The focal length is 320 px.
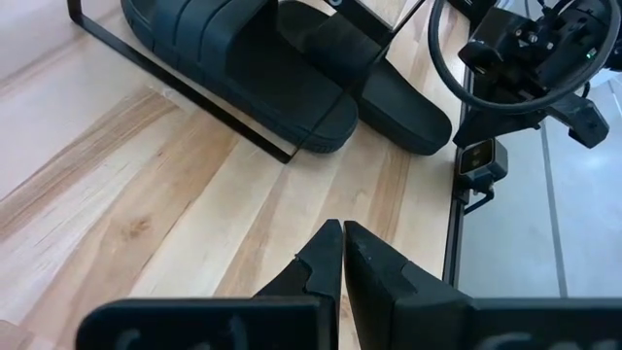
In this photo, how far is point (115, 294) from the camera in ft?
0.59

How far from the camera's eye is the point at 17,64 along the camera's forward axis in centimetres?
20.8

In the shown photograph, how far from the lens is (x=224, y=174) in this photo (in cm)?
24.4

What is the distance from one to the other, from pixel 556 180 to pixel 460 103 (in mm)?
2372

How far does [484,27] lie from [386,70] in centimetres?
10.2

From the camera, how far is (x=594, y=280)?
1.94m

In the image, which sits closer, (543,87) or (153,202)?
(153,202)

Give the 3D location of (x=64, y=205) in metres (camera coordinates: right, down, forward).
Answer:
(-0.150, 0.016, 0.187)

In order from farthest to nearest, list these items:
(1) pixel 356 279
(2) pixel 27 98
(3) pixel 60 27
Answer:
(3) pixel 60 27
(2) pixel 27 98
(1) pixel 356 279

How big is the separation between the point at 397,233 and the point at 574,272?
7.309ft

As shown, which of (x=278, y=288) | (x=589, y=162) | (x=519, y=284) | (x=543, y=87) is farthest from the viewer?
(x=589, y=162)

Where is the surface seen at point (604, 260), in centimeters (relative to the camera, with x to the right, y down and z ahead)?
(194.3, 54.7, 208.4)

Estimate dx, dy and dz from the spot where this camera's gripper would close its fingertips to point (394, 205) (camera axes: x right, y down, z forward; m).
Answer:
(0.070, 0.008, 0.206)

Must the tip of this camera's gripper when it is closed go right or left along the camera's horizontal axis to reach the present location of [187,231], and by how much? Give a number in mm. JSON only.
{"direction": "left", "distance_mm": 96}

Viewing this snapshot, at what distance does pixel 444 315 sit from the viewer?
0.134 ft

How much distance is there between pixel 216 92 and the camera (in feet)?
0.88

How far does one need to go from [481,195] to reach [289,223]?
24.1cm

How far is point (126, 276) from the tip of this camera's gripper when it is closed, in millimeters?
150

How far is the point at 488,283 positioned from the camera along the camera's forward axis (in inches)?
59.71

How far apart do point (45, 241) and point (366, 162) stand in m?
0.26

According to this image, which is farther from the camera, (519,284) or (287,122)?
(519,284)

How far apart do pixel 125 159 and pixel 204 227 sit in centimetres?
7.1

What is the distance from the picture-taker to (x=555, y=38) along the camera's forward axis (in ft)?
0.91

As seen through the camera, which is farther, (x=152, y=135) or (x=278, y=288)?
(x=152, y=135)

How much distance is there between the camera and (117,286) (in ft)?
0.60

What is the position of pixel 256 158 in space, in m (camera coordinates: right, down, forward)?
(-0.048, -0.016, 0.264)

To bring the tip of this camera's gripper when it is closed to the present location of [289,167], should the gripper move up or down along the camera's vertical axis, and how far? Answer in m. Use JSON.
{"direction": "up", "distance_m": 0.028}
